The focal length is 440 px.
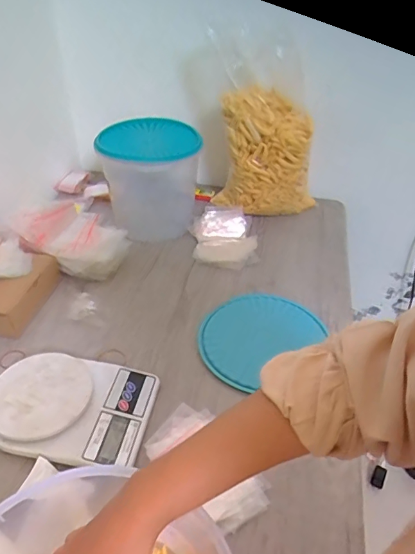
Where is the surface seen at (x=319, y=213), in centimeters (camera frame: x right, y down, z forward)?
(27.8, -15.7, 108.6)

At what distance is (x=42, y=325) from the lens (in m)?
0.734

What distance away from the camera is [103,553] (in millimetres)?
281

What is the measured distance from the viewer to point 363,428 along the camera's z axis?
0.302 meters

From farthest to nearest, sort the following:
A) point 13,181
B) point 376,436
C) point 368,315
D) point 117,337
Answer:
point 368,315 → point 13,181 → point 117,337 → point 376,436

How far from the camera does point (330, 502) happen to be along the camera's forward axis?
0.523m

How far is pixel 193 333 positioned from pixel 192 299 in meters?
0.110

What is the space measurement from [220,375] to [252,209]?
0.485m

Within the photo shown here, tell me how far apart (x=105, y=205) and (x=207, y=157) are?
27.0cm

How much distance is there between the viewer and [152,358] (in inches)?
26.48

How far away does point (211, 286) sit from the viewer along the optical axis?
84.3 cm

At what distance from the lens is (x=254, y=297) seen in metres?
0.787

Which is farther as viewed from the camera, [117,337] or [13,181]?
[13,181]

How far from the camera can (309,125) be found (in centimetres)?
88.3

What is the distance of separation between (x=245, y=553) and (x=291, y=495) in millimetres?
83

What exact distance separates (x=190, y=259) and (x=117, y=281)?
0.160 meters

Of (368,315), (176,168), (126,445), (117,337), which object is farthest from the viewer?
(368,315)

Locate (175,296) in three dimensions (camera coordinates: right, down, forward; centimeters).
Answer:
(-5.8, 3.6, 80.0)

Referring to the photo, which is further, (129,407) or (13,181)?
(13,181)

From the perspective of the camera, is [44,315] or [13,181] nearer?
[44,315]

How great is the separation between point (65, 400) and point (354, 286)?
3.404 feet

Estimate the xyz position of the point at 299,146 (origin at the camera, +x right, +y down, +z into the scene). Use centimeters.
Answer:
(19.2, -27.4, 91.8)

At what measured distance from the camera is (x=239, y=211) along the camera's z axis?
3.106 feet
